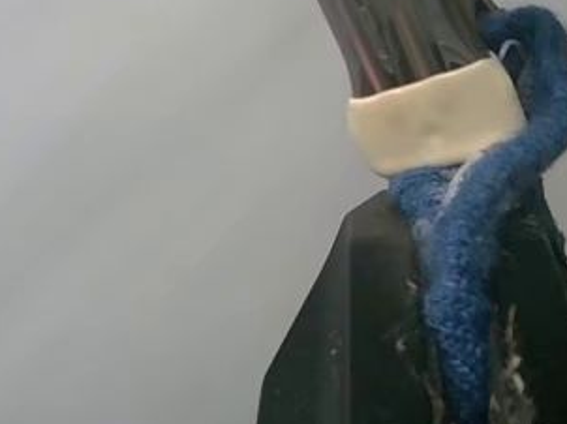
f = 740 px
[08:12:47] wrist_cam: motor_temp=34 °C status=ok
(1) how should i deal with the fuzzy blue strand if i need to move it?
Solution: lift it gently and don't yank, since it looks soft and could fray or snag.
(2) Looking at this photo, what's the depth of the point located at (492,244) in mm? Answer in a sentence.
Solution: The camera's distance to the point located at (492,244) comes out to 70 mm.
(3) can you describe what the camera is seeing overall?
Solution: most of the view is a plain, pale grey surface. on the right there's a dark, angular piece with a fuzzy blue cord-like strand running along it, and a cream-coloured band wrapped around a dark, shiny part above.
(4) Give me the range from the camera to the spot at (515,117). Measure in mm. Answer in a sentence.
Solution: The spot at (515,117) has a depth from the camera of 78 mm.
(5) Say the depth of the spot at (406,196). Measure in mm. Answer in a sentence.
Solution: The estimated depth of the spot at (406,196) from the camera is 79 mm.
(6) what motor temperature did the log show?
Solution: the log showed a motor temperature of 34 °c.
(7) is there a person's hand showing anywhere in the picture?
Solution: no, there's no hand in view.
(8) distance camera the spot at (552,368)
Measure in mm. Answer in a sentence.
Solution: The depth of the spot at (552,368) is 62 mm.
